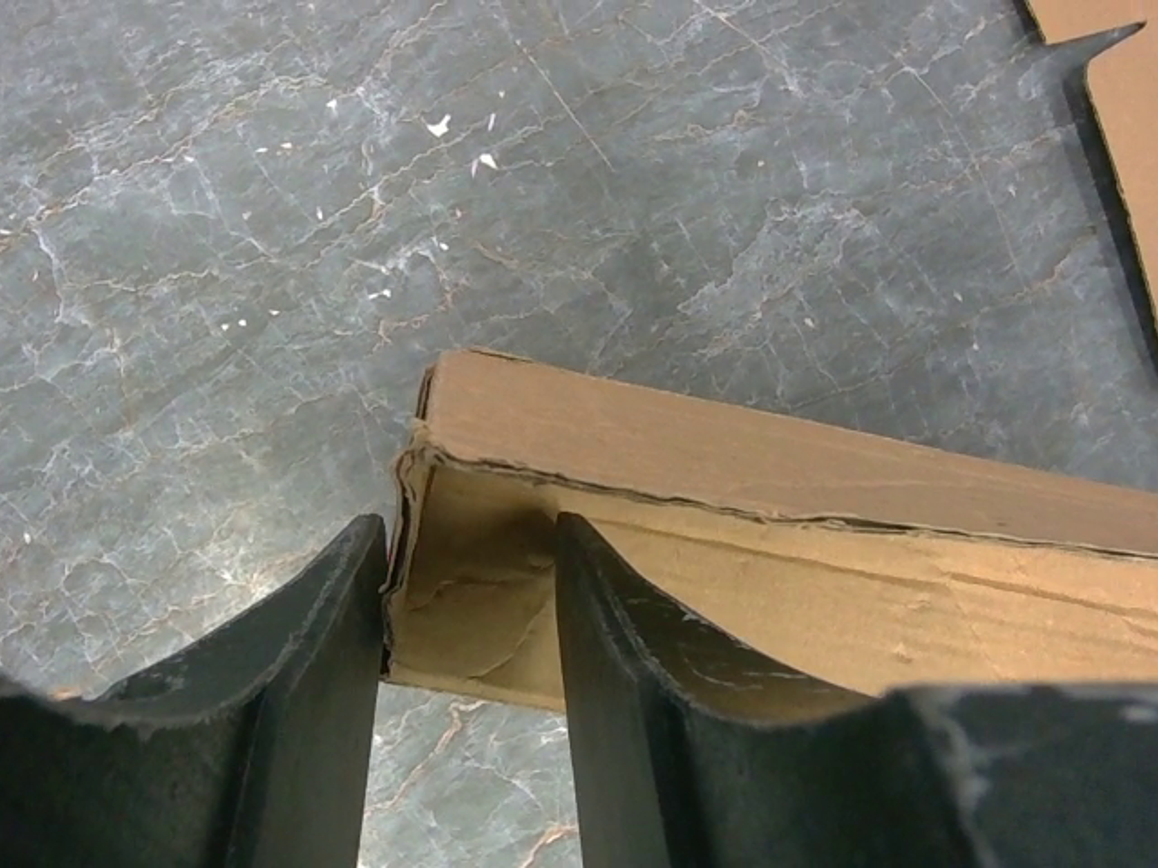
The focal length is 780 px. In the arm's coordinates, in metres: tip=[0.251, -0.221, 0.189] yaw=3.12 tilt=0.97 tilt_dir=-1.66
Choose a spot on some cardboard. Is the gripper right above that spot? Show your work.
Cardboard: pixel (900, 561)
Spot straight below the gripper: (468, 534)
Offset right in the image ≈ 0.087 m
Offset up in the image ≈ -0.006 m
Image right, in the arm's axes = (cos(yaw), sin(yaw)) = (cos(3.12), sin(3.12)) = (-1.000, 0.022)
Image up, in the arm's axes = (-sin(yaw), cos(yaw)) = (-0.022, -1.000)
Move = offset right · image right + offset up · image up = 0.087 · (-1.000, 0.022) + (-0.006) · (-0.022, -1.000) = (-0.087, 0.008) m
Target = tip + move = (0.251, -0.221) + (-0.087, 0.008) = (0.164, -0.213) m
Length of the move = √((-0.087)² + 0.008²) = 0.087 m
Lined up (within 0.02 m)? 0.087 ≥ 0.02, so no
